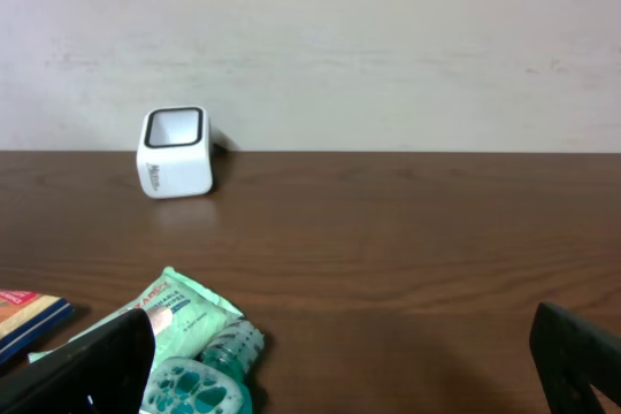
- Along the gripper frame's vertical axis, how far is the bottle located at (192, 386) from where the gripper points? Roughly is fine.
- Down: 12 cm
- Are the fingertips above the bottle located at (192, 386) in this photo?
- Yes
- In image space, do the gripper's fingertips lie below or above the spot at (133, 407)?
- Above
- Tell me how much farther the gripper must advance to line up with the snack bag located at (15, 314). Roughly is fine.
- 14 cm
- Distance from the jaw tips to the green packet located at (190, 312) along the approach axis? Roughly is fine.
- 15 cm
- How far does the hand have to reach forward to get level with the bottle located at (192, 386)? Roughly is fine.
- 8 cm
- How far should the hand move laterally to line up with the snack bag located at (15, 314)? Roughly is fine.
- Left: 23 cm
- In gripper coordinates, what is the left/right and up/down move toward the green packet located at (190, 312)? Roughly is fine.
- Left: 11 cm, down: 12 cm
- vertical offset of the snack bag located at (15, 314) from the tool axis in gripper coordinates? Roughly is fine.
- Down: 11 cm
